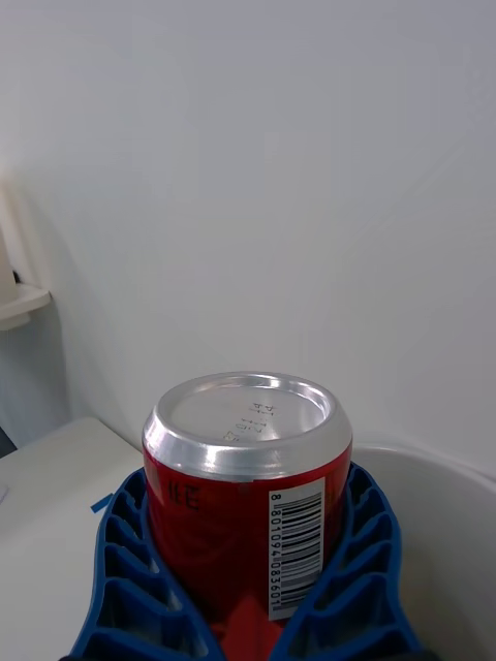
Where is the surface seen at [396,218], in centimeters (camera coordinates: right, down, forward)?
(9.0, -6.8, 24.1)

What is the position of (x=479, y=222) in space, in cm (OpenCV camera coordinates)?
(11.9, -5.6, 20.5)

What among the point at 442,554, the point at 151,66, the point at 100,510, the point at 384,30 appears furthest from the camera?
the point at 100,510

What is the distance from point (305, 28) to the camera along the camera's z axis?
244 millimetres

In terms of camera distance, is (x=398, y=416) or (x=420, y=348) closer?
(x=420, y=348)

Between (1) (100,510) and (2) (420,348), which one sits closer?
(2) (420,348)

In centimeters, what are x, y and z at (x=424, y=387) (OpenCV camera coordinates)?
(11.4, 3.6, 26.0)

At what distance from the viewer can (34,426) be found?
1281 mm

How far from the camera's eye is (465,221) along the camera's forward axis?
21.1cm

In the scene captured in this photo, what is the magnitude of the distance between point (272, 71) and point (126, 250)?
0.963 feet

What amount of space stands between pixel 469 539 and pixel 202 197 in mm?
333

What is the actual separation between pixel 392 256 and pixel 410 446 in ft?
0.440

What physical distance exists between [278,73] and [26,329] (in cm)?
92.9

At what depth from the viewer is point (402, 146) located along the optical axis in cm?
22.5

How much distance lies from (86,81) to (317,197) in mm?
334

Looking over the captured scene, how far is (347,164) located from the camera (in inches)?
9.96

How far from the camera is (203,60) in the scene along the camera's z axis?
0.310 m

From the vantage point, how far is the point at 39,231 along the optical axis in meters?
0.701

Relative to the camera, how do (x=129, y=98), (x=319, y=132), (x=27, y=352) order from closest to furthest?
(x=319, y=132) < (x=129, y=98) < (x=27, y=352)

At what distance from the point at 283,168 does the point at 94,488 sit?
57.3cm

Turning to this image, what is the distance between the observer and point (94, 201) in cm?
52.1

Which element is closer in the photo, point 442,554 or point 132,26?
point 442,554

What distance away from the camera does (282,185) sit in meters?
0.295
